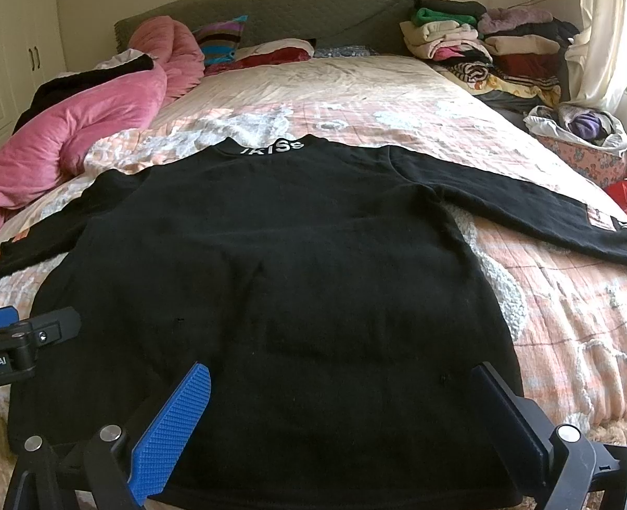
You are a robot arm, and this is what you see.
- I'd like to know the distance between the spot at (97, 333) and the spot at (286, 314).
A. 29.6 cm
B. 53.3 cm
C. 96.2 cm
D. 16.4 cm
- D
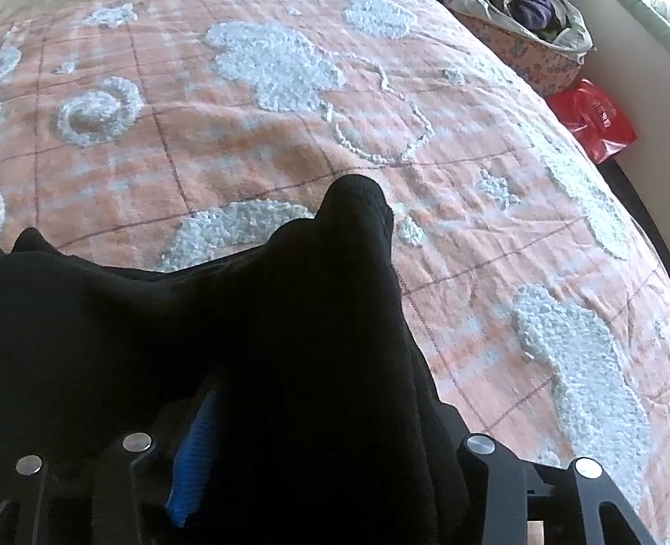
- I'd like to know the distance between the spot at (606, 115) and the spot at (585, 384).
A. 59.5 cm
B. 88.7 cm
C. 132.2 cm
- C
